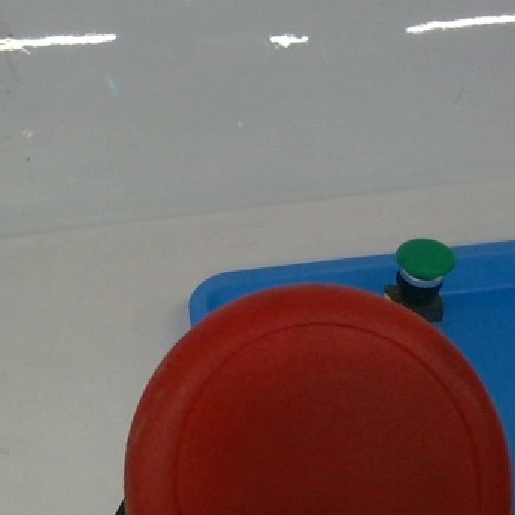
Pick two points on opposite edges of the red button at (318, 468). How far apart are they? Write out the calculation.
Physical size ≈ 4.0 cm
Edges: (126, 468), (511, 468)
Size in pixels = 511 - 126 = 385 px
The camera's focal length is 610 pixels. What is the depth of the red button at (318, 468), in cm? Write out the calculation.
Distance from the camera = focal length × physical size / size in pixels = 610 × 4.0 / 385 = 6.3 cm
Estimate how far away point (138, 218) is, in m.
0.606
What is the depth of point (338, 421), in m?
0.063
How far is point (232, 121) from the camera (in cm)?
57.6
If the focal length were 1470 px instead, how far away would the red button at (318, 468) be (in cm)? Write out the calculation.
Distance from the camera = focal length × physical size / size in pixels = 1470 × 4.0 / 385 = 15.3 cm
